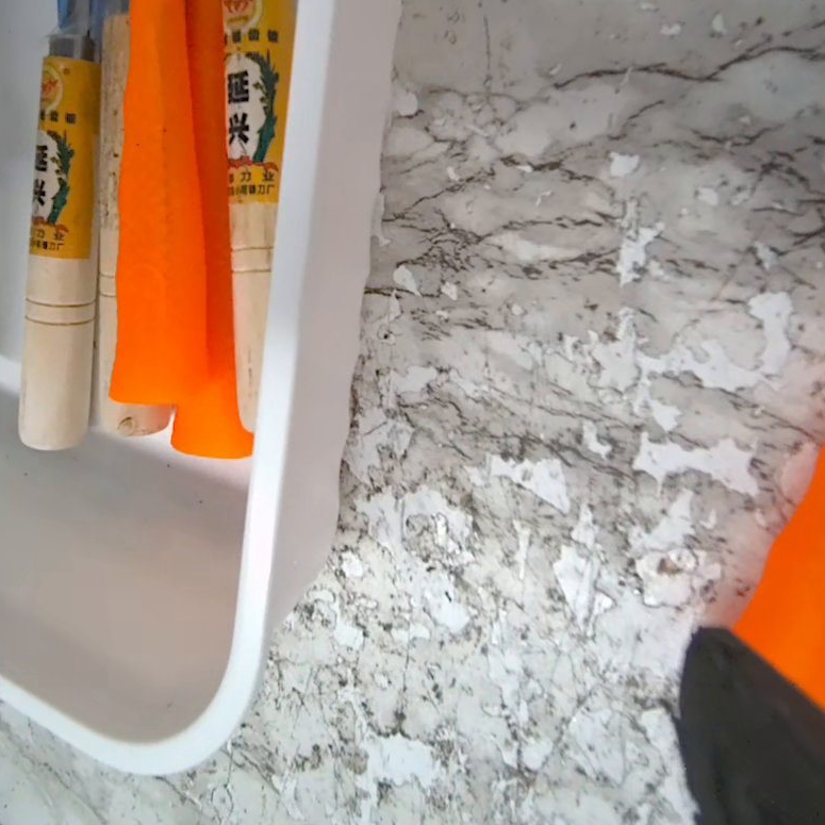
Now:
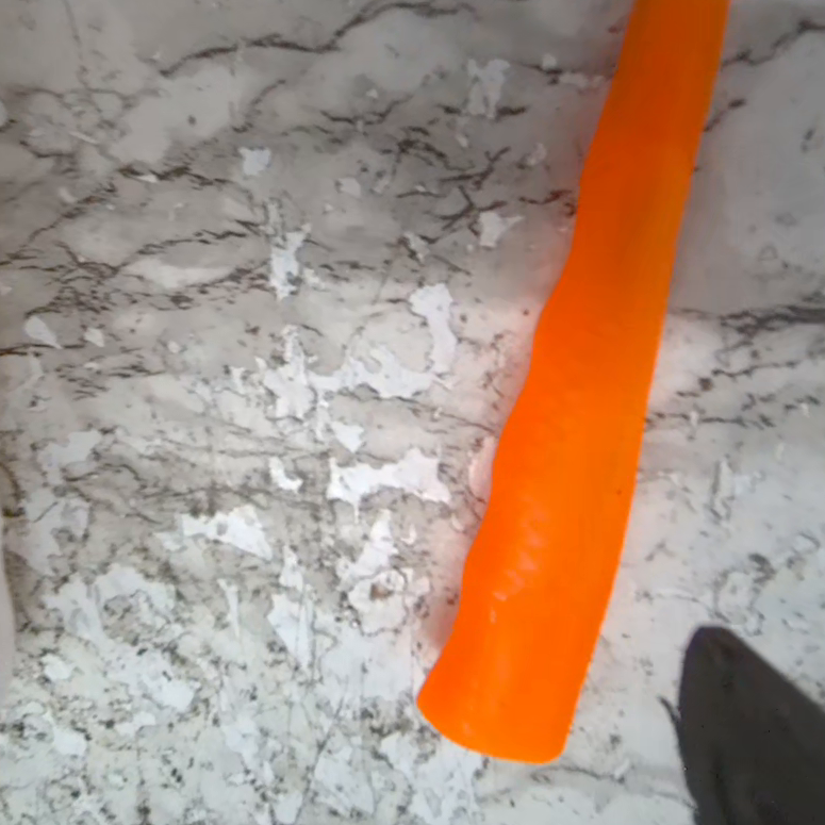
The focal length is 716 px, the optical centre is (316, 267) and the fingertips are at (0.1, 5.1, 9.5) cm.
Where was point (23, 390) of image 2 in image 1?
[380, 324]
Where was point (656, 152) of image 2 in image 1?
out of view
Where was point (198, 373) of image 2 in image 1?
[534, 335]
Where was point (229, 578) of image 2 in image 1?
[524, 521]
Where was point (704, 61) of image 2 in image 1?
out of view
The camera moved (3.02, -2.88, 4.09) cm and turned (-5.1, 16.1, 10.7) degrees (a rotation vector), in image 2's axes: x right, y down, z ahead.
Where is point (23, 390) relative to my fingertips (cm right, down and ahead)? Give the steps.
Same point in image 1: (380, 324)
Lens distortion: small
With the camera's turn undone = (380, 324) rotated by (5.1, -16.1, -10.7) degrees = (182, 266)
Disparity in x = 182 − 23 = 159 px
Pixels from centre = 182 − 316 = -134 px
Depth = (focal length × move right − pixels from centre × move ahead) ÷ disparity = (716 × 3.02 − (-134) × 4.09) ÷ 159 = (2162.32 − (-548.06)) ÷ 159 = 2710.38 ÷ 159 = 17.0 cm
Right of the camera ≈ -7.0 cm
Down from the camera ≈ 2.7 cm
From the fingertips = (right, down, depth) − fingertips = (-7.0, 2.7, 17.0) − (0.1, 5.1, 9.5) = (-7.1, -2.4, 7.5) cm
Between the fingers? no
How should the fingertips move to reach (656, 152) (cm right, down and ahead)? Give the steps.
Same point in image 1: out of view, so can't triangulate
Estimated depth ≈ 12.5 cm
Right of the camera = (x − centre x) × depth ÷ focal length = (656 − 316) × 12.5 ÷ 716 = 5.9 cm
Down from the camera = (y − centre y) × depth ÷ focal length = (152 − 267) × 12.5 ÷ 716 = -2.0 cm
From the fingertips = (right, down, depth) − fingertips = (5.9, -2.0, 12.5) − (0.1, 5.1, 9.5) = (5.8, -7.1, 3.0) cm
Between the fingers? no
